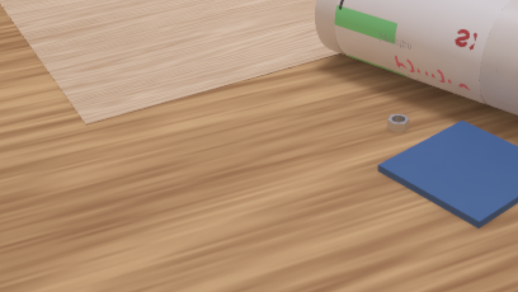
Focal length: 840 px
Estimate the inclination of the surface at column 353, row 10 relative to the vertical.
Approx. 21 degrees.

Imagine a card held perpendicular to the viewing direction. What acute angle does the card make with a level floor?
Approx. 58 degrees.

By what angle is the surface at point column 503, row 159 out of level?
Approx. 0 degrees.

